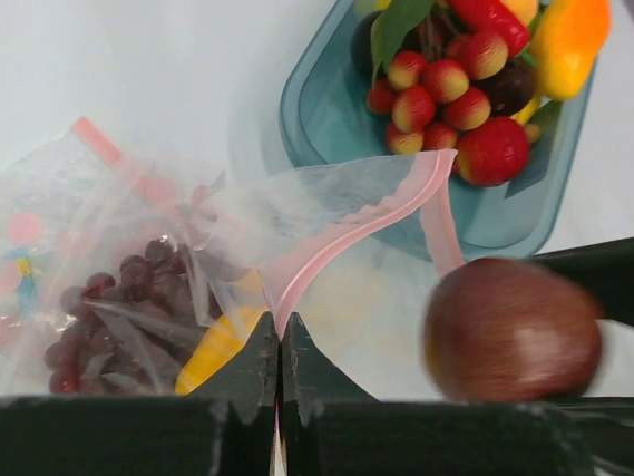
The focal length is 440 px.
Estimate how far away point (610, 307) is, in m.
0.158
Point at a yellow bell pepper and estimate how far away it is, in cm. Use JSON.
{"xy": [573, 30], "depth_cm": 39.1}
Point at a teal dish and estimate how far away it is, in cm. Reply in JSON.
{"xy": [506, 220], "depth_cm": 38.3}
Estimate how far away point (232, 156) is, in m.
0.396
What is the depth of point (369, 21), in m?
0.414
